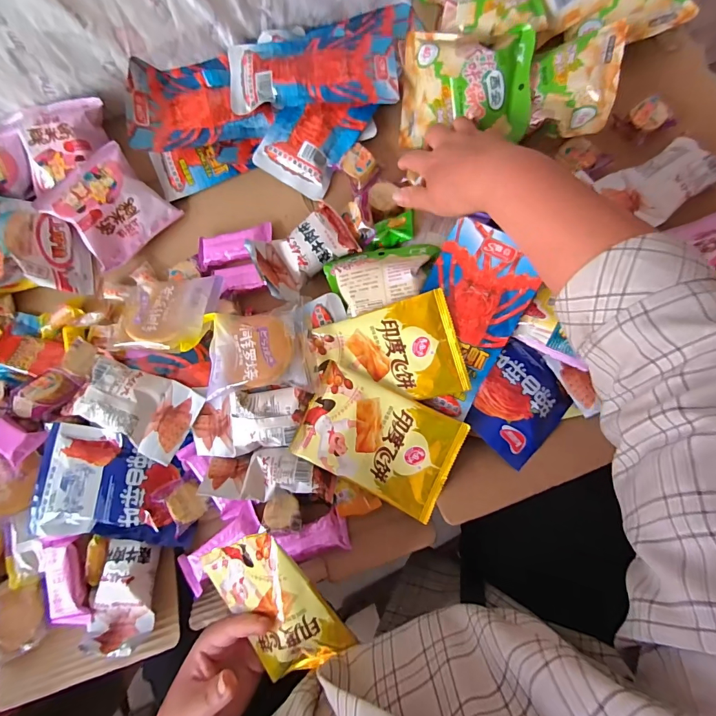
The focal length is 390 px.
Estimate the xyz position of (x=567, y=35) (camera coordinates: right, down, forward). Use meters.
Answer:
(0.258, -0.396, 0.478)

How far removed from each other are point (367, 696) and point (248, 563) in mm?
134

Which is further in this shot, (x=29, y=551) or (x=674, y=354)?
(x=29, y=551)

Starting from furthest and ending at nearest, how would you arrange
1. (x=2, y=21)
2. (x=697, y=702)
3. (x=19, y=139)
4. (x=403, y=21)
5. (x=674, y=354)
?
(x=403, y=21)
(x=19, y=139)
(x=2, y=21)
(x=674, y=354)
(x=697, y=702)

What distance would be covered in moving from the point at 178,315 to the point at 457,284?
0.962 ft

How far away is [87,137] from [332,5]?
0.344m

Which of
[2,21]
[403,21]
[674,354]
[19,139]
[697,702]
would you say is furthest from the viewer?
[403,21]

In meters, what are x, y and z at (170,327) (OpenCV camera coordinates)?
(-0.198, -0.032, 0.411)

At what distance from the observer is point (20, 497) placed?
0.434 m

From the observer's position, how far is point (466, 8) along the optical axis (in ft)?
1.528

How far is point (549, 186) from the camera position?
1.020 feet

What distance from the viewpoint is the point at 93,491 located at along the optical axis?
41.8 cm

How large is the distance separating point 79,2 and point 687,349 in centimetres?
61.4

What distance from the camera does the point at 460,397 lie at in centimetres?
39.4

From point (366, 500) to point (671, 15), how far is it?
0.639 meters

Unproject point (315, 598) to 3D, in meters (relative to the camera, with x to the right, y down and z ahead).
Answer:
(-0.036, 0.205, 0.331)

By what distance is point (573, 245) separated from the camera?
0.306 metres

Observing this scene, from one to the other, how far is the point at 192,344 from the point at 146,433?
0.103m

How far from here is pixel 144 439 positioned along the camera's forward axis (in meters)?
0.400

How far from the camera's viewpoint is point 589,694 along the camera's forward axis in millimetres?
186

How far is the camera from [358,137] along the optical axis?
480mm

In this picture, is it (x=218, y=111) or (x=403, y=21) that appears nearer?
(x=218, y=111)
